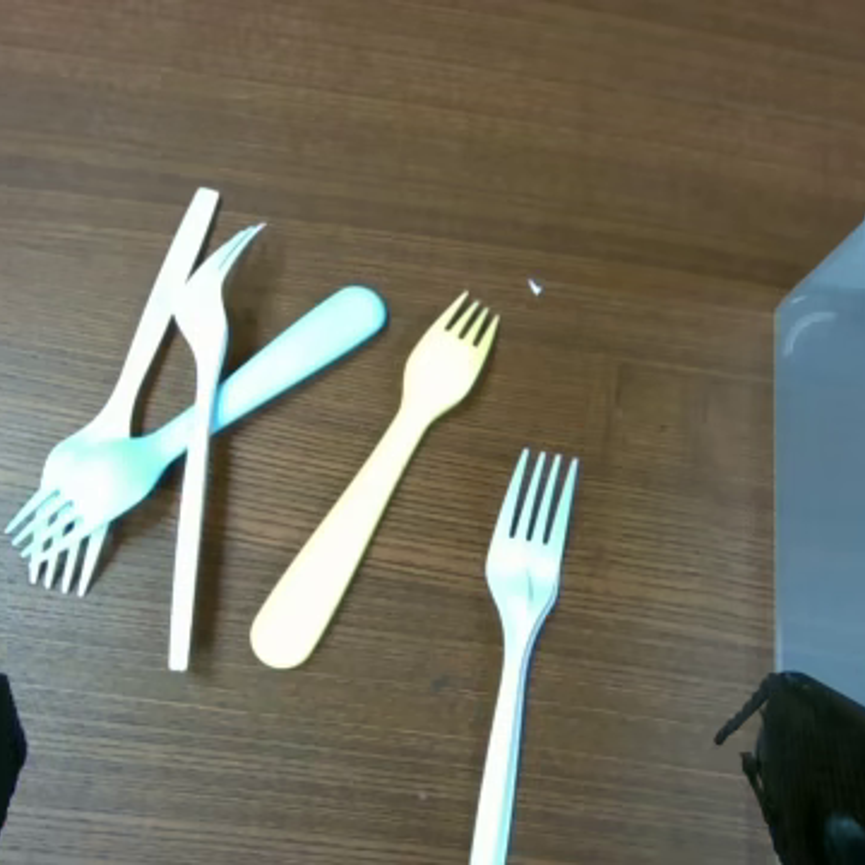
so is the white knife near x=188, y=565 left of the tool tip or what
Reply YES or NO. YES
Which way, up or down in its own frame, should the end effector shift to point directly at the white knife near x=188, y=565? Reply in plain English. In the gripper frame, pointing straight at the white knife near x=188, y=565 requires the gripper to move down.
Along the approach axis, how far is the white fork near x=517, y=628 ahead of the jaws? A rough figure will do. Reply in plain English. Along where the gripper points, the separation between its tips and the white fork near x=517, y=628 is 14 centimeters.
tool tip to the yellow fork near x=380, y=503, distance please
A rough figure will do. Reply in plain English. The separation between the fingertips and the yellow fork near x=380, y=503 measures 19 centimeters.
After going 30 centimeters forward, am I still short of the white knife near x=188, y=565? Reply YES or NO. NO
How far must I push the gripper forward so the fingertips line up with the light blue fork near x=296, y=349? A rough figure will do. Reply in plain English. Moving straight along its axis, the tool tip reaches the level of the light blue fork near x=296, y=349 after 21 centimeters.
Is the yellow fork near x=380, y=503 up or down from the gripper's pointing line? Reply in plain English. In the gripper's frame, the vertical direction toward the yellow fork near x=380, y=503 is down.
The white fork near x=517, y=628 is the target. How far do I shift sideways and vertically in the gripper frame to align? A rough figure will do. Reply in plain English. The in-plane displacement from the gripper axis to the white fork near x=517, y=628 amounts to 4 centimeters right and 11 centimeters down.
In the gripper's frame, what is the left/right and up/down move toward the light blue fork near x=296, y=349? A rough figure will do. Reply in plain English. In the gripper's own frame, pointing the fingers straight at the light blue fork near x=296, y=349 calls for a shift of 4 centimeters left and 3 centimeters down.
